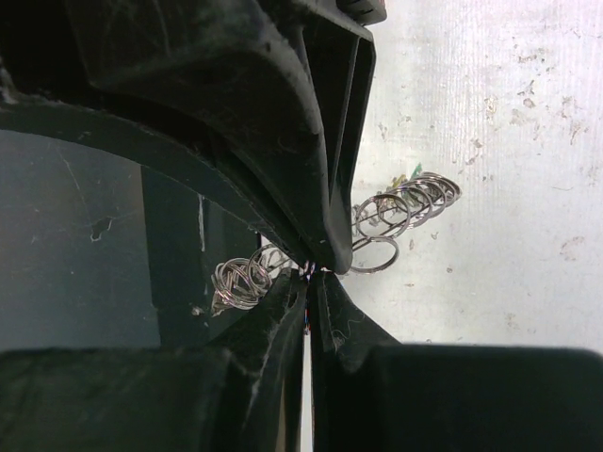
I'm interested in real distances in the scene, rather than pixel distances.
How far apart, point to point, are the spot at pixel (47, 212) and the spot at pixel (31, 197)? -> around 2.8 cm
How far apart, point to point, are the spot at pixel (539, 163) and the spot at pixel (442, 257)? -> around 12.4 cm
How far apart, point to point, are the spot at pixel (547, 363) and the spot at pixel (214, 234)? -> around 43.5 cm
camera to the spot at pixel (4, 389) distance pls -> around 3.3 cm
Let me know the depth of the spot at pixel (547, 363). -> around 3.2 cm
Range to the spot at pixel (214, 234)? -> around 45.2 cm
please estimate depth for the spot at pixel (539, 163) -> around 36.6 cm
